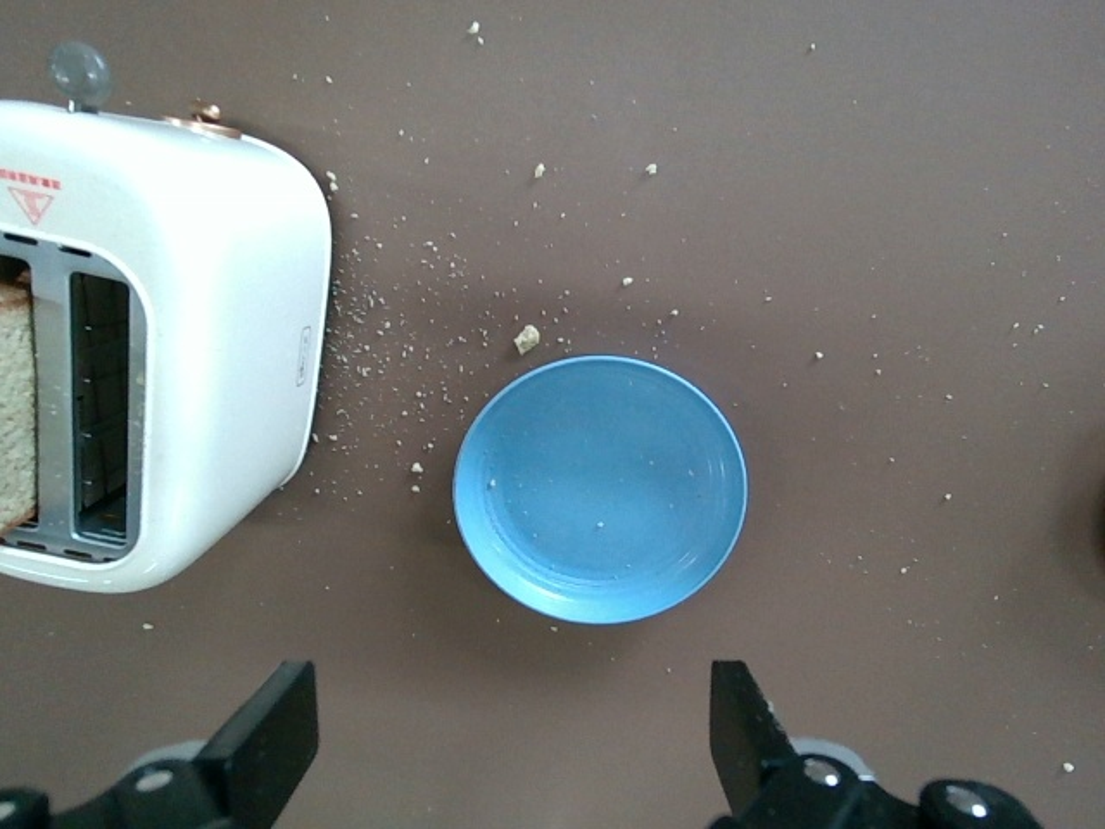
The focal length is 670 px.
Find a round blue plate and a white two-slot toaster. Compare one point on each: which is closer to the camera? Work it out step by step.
Round blue plate: at (599, 487), depth: about 46.7 cm
White two-slot toaster: at (157, 337), depth: about 28.0 cm
Depths: 28.0 < 46.7
Closer to the camera: white two-slot toaster
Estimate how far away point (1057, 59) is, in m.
0.382
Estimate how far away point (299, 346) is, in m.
0.395
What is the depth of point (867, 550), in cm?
48.5
